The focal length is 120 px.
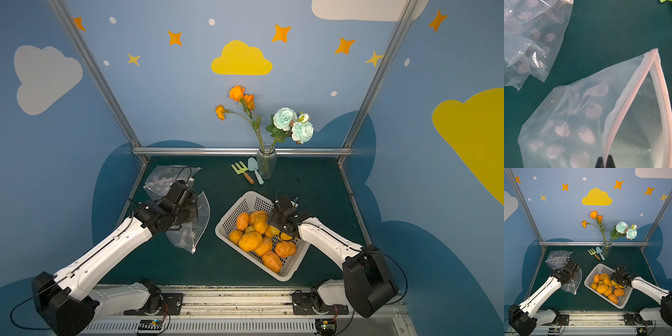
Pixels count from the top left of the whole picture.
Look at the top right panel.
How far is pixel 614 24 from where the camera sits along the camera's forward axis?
0.30m

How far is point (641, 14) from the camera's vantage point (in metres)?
0.31

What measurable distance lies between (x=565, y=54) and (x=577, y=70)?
4.5 cm

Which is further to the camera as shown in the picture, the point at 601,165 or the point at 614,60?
the point at 614,60

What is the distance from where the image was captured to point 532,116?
273 millimetres

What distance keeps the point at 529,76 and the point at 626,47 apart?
9.29 inches

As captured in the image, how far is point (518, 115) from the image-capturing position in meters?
0.28

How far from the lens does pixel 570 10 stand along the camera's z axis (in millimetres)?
312

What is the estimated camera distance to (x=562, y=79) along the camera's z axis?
11.21 inches

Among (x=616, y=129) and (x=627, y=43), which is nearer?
(x=616, y=129)

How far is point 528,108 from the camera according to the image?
277 millimetres

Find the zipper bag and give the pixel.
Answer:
(576, 121)

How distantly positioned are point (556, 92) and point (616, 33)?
19.8 cm

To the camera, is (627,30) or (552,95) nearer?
(552,95)

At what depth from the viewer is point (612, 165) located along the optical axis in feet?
0.25

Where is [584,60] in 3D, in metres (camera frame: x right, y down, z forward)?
(-0.007, -0.051, 0.291)

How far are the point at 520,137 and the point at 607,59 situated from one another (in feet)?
0.79

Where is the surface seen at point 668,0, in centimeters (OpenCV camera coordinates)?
(22.4, -21.5, 31.0)
